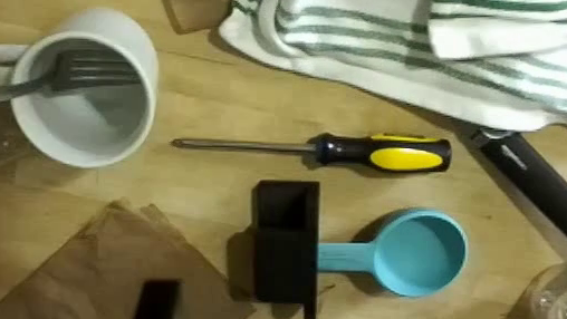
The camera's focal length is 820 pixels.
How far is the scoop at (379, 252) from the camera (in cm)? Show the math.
True span ≈ 11.1 cm
Edges: (318, 252), (467, 252)
Span in pixels = 467 - 318 = 149 px
Depth = focal length × true span / span in pixels = 820 × 11.1 / 149 = 61.1 cm
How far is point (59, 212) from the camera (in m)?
0.609
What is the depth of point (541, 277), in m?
0.648
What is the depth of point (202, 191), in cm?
60.5
